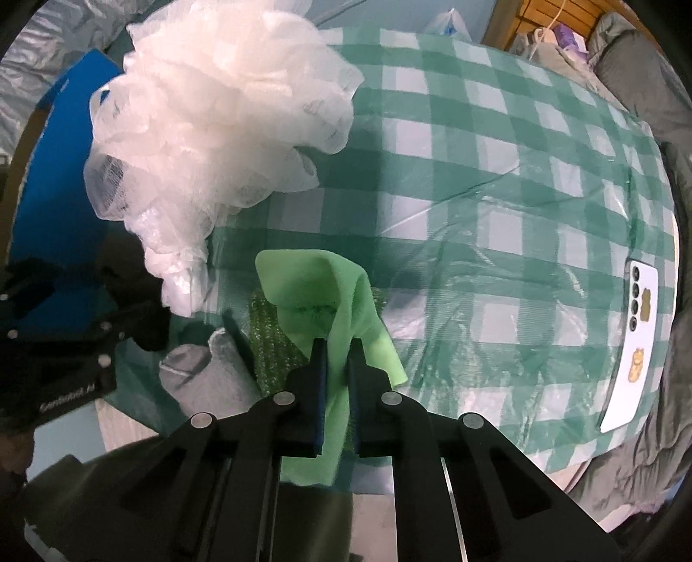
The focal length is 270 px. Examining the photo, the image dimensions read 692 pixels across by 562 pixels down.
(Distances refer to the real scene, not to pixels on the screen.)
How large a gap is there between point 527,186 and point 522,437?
18.1 centimetres

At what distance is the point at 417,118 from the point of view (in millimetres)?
153

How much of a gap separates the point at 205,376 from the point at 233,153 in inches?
4.33

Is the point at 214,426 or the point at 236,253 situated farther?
the point at 236,253

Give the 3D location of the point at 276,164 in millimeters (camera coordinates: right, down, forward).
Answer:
(-27, -54, 114)

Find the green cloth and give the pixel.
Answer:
(342, 298)

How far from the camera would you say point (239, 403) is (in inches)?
4.87

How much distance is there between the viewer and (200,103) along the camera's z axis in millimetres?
77

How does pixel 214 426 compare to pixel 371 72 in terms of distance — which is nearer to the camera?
pixel 214 426

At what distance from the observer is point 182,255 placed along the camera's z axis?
0.14 meters

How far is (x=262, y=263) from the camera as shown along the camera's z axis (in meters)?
0.13

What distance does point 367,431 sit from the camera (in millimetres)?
66

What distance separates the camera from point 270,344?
0.477 feet

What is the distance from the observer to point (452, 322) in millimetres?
146

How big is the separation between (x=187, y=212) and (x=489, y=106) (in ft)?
0.70

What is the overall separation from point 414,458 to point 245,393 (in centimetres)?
10.5

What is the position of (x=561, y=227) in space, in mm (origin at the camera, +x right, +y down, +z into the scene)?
(161, -37, 136)

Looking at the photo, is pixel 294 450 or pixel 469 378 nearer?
pixel 294 450
